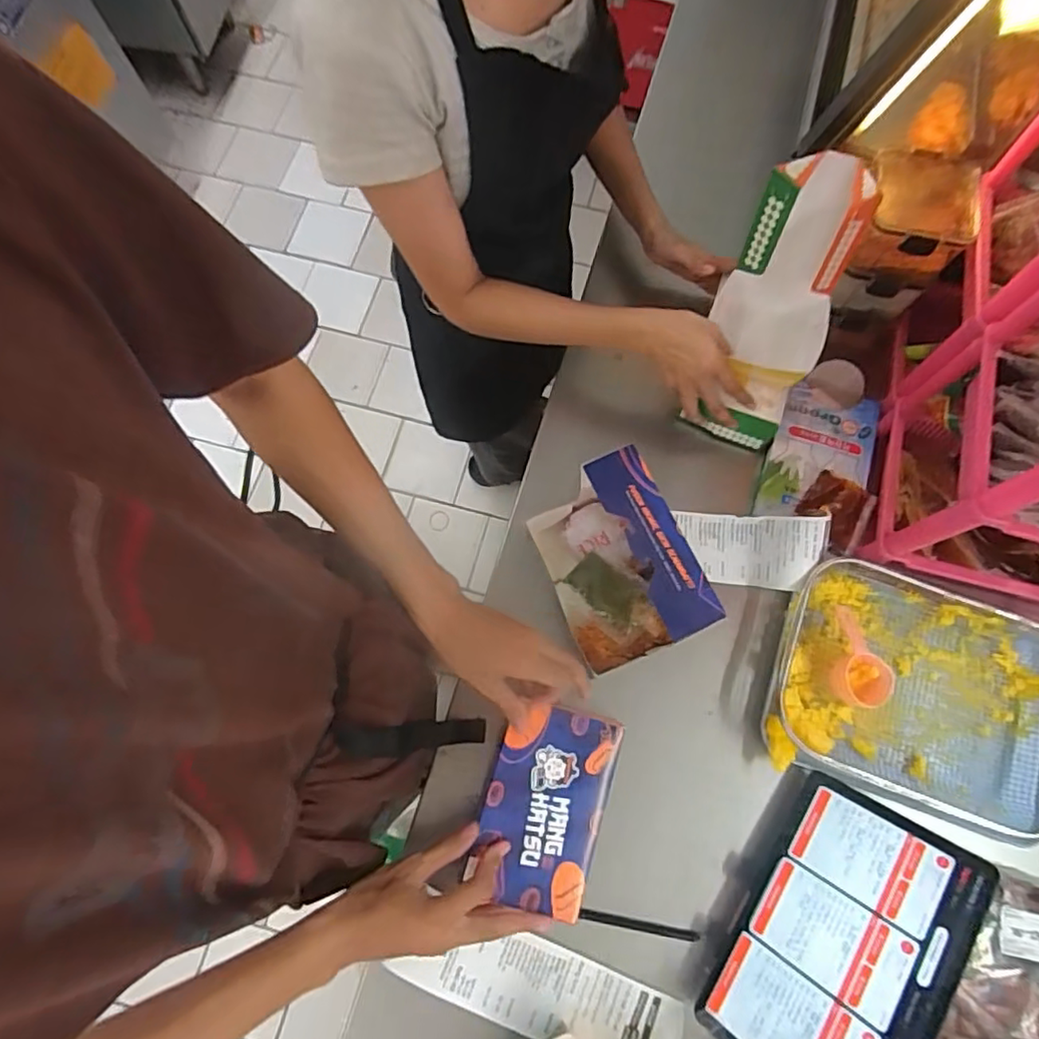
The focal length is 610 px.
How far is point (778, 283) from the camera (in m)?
0.602
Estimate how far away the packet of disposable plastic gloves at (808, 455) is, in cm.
70.6
